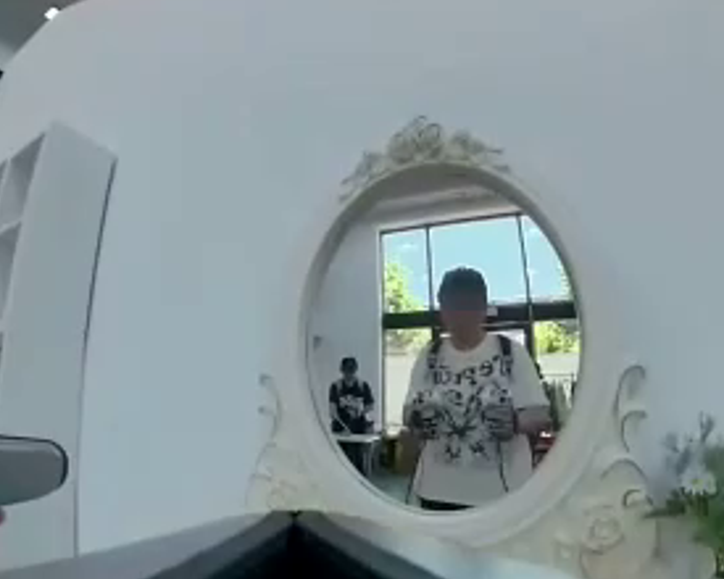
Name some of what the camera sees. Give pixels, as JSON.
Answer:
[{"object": "mirror", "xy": [459, 340]}]

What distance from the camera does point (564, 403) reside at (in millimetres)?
549

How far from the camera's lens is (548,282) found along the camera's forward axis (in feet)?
1.976

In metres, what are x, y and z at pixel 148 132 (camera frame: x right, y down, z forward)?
(-0.636, -0.494, 1.066)

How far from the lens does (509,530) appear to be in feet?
1.681

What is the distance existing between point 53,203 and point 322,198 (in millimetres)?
821

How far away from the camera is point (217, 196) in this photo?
874mm

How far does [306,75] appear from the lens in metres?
0.873

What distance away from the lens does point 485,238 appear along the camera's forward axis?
655mm

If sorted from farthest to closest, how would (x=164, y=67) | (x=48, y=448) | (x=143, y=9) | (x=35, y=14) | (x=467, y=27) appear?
1. (x=35, y=14)
2. (x=143, y=9)
3. (x=164, y=67)
4. (x=467, y=27)
5. (x=48, y=448)

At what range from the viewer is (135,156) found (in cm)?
106.2

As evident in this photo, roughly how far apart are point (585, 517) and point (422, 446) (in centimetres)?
26.2

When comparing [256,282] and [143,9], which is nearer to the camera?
[256,282]

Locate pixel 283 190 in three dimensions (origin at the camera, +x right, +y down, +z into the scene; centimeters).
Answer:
(-16.0, -20.7, 80.4)

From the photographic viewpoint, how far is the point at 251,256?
79.1cm

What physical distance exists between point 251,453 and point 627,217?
75.2 cm

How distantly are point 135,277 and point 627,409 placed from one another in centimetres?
106.2

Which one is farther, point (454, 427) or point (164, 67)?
point (164, 67)
